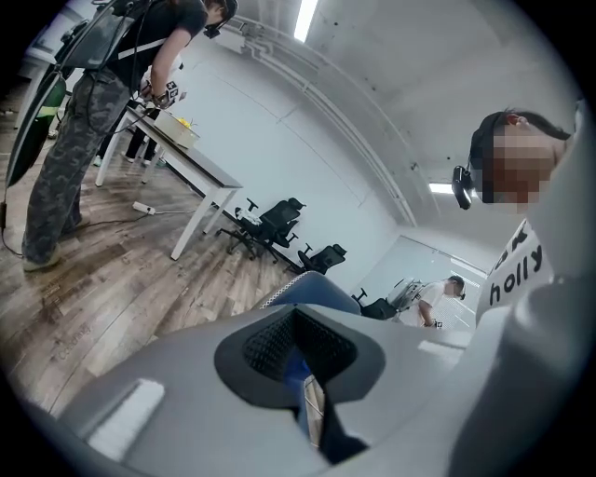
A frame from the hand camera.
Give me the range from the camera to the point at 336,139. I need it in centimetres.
251.3 centimetres.
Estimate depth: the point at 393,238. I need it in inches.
124.5 inches.
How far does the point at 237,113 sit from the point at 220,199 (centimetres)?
171.3 centimetres.
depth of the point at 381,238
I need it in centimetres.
318.5 centimetres.
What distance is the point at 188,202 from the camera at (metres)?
1.809 metres.
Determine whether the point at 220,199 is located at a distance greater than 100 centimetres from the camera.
Yes.
